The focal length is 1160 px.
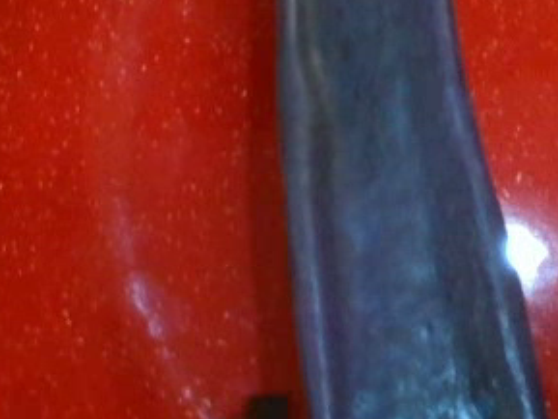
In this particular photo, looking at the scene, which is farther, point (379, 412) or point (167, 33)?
point (167, 33)

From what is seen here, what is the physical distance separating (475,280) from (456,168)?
1.9 centimetres

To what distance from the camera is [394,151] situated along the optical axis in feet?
0.65

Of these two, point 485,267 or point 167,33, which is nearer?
point 485,267

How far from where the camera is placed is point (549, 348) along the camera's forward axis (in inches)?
8.52

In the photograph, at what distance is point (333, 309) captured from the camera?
0.637 ft

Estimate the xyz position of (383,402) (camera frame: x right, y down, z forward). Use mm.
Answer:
(17, 32, 189)

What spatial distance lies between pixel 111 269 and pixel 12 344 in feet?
0.09

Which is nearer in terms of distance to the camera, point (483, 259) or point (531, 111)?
point (483, 259)

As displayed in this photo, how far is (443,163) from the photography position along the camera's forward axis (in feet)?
0.65

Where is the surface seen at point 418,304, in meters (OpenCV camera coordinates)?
(0.023, 0.016, 0.192)

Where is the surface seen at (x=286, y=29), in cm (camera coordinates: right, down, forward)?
(0.1, -3.2, 20.7)

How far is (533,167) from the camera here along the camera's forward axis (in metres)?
0.22

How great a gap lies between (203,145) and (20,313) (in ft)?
0.16

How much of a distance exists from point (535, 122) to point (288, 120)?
0.05 meters

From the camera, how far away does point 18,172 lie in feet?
0.69

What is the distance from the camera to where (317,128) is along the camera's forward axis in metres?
0.20

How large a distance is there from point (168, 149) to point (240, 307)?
1.31 inches

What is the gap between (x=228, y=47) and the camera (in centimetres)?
22.8

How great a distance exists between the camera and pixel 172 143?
0.733ft

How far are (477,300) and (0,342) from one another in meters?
0.08
